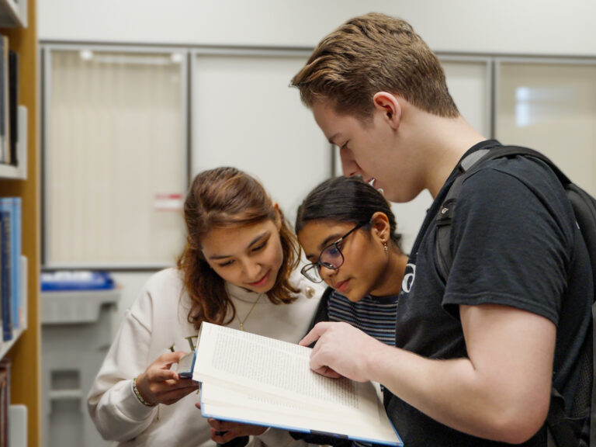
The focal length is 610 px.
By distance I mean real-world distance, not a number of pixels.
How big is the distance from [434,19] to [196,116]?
1456 millimetres

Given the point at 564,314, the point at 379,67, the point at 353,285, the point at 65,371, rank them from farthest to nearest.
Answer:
the point at 65,371 > the point at 353,285 > the point at 379,67 > the point at 564,314

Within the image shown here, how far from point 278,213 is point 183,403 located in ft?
1.71

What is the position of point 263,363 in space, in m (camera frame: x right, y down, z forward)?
(-0.06, 0.23, 0.99)

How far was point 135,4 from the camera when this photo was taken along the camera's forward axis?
332 centimetres

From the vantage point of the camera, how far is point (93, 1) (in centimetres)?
331

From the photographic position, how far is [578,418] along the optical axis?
2.56 ft

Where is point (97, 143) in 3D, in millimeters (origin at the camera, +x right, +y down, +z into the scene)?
(-1095, -435, 3364)

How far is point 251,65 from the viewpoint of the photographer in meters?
3.42

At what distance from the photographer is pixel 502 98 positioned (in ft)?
11.7

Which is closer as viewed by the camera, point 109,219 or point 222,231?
point 222,231

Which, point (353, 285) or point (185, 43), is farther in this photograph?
point (185, 43)

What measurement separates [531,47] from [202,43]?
188 cm

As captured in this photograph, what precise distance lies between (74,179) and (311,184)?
4.28 feet

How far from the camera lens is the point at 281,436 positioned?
143 centimetres

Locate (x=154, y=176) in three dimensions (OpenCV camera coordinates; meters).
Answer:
(-0.80, -0.26, 3.42)

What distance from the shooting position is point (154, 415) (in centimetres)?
146

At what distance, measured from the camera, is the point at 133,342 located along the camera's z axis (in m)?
1.46

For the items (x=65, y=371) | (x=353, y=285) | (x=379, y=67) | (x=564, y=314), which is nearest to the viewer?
(x=564, y=314)

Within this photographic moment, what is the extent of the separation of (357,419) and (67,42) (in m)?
3.03

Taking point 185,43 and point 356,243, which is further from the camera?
point 185,43

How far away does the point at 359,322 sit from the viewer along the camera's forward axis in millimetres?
1483

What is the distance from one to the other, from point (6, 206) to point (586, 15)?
334 centimetres
